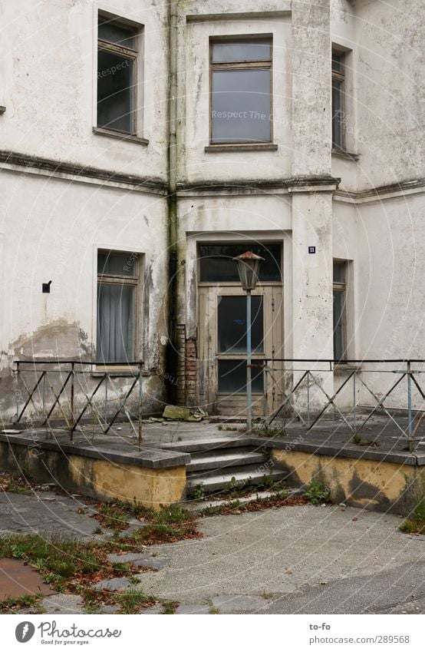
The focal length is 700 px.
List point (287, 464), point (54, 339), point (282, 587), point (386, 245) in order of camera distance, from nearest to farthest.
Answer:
point (282, 587) → point (287, 464) → point (54, 339) → point (386, 245)

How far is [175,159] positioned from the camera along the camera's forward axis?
40.6 feet

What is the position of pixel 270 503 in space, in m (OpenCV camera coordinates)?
(0.67, 2.03, 8.05)

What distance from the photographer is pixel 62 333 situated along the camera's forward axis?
10742mm

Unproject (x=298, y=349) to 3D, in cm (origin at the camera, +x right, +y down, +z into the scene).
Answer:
(142, 38, 1167)

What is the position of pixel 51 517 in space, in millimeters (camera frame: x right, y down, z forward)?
(-1659, 1972, 7234)

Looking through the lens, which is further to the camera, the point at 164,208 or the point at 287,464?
the point at 164,208

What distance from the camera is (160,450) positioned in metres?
7.85

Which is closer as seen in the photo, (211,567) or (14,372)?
(211,567)

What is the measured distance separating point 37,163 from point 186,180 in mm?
2841

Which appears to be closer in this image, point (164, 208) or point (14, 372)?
point (14, 372)

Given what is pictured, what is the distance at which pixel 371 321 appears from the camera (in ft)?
41.8

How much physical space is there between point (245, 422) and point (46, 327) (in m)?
3.51

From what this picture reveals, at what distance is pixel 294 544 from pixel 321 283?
5935 millimetres

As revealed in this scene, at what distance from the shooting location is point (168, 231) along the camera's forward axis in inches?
483

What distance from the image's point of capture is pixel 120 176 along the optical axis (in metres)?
11.6

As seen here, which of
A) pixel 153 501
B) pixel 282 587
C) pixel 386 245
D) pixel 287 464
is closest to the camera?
pixel 282 587

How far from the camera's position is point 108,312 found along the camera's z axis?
460 inches

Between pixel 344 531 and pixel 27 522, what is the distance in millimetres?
3175

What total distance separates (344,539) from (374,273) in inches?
272

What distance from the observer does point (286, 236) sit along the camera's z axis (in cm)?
1206

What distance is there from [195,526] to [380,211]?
766 centimetres

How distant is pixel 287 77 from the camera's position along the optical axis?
12133mm
